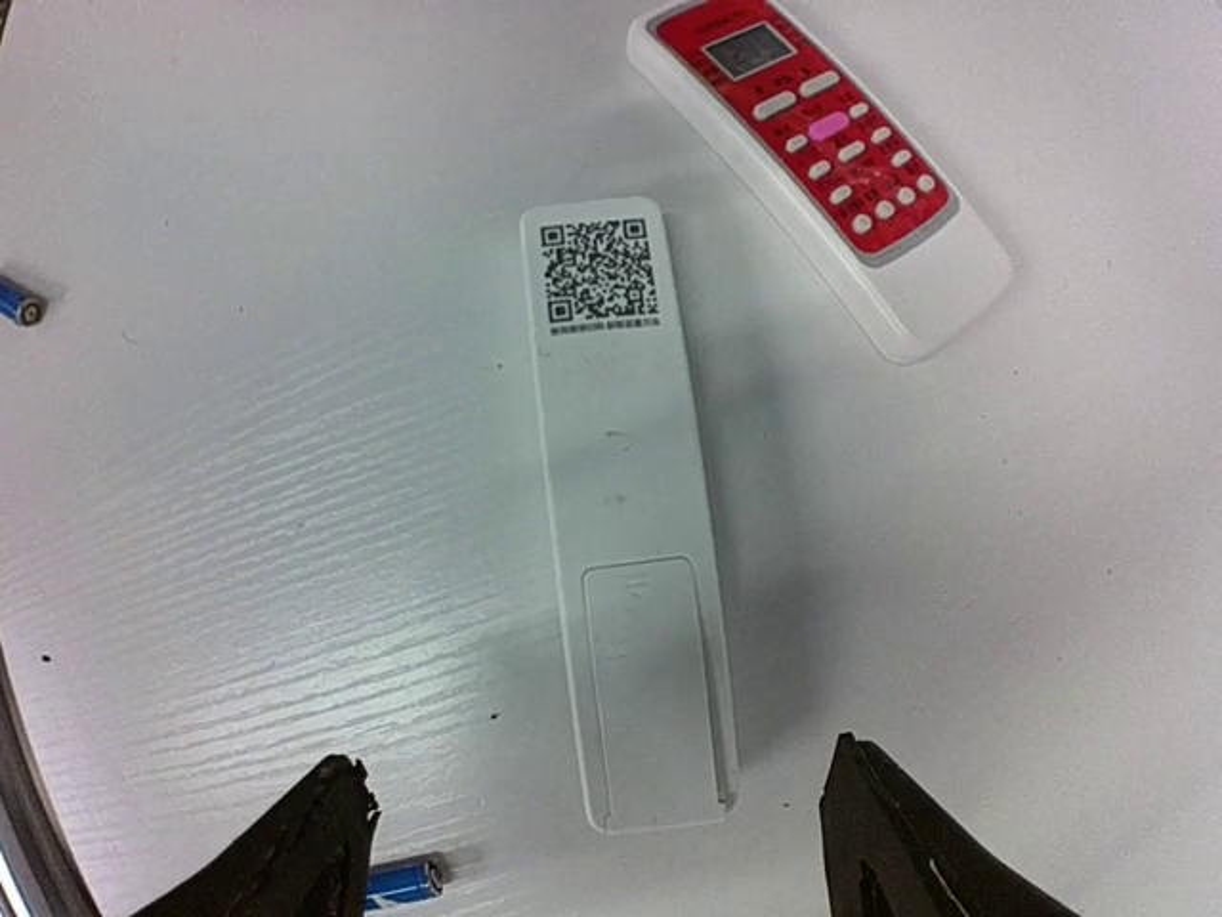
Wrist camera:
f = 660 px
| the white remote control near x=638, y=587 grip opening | 3.4 centimeters |
